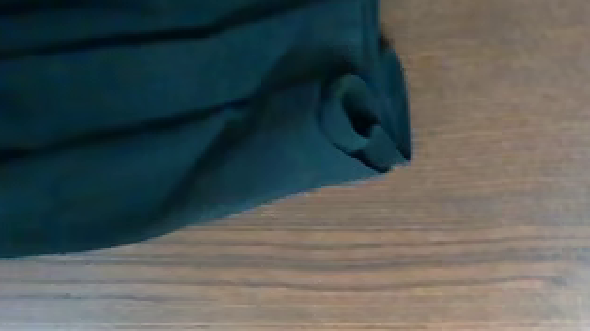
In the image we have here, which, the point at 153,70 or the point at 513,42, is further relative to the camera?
the point at 153,70

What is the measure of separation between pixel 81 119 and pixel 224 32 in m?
0.088

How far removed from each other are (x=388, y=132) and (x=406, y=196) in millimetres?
32

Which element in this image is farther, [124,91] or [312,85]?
[124,91]

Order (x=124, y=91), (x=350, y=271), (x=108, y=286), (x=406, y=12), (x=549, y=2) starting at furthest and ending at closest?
(x=108, y=286) > (x=124, y=91) > (x=350, y=271) > (x=406, y=12) > (x=549, y=2)

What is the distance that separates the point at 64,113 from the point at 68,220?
5.5 centimetres

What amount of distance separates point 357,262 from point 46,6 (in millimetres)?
196

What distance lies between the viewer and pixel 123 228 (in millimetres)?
322

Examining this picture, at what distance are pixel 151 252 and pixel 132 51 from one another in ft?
0.327

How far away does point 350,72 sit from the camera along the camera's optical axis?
0.263 m

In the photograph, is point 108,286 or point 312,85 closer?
point 312,85

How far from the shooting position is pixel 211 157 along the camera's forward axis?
297mm

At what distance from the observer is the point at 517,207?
10.00 inches

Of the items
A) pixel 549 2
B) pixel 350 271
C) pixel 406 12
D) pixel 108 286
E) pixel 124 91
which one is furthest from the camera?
pixel 108 286

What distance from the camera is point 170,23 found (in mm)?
297

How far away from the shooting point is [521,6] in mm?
244

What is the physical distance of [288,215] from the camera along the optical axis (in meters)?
0.291

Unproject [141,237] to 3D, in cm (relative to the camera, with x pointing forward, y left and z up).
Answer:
(31.9, 7.6, -3.7)

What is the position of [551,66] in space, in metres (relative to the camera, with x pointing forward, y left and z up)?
(0.243, -0.106, 0.041)

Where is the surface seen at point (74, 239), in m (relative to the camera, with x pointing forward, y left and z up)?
(0.333, 0.113, -0.039)

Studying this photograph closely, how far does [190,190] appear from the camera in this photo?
0.302 m

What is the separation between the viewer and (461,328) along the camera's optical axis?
26.9 cm

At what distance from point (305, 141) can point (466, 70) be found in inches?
3.00
